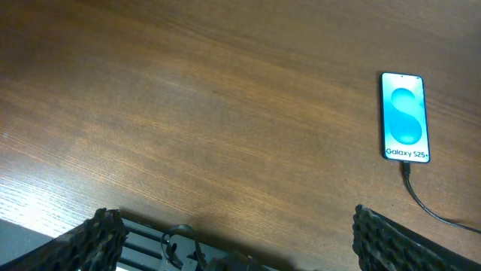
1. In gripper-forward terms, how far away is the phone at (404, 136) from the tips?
0.293 m
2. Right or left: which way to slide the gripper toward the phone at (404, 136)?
Right
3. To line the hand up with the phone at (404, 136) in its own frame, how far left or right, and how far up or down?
Right 0.273 m, down 0.106 m
